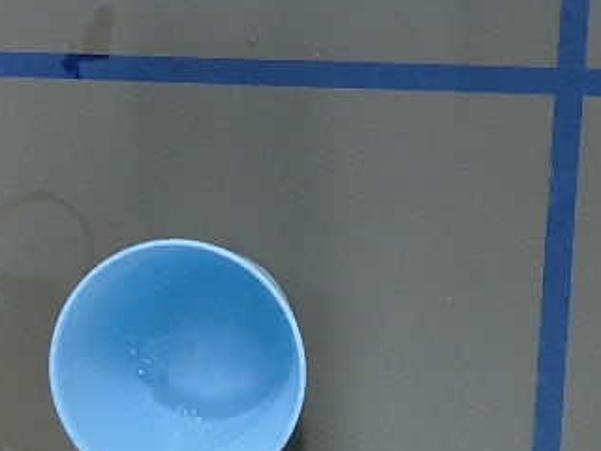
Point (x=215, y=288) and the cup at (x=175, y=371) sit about 3.6 centimeters from each other.
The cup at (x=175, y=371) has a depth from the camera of 33.7 centimeters.
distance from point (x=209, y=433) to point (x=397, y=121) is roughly 13.5 centimeters
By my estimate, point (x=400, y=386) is 33.7 centimeters from the camera.
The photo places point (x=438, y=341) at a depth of 33.5 centimeters.
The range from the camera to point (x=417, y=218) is 33.3 centimeters.
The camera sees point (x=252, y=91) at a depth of 33.4 centimeters.
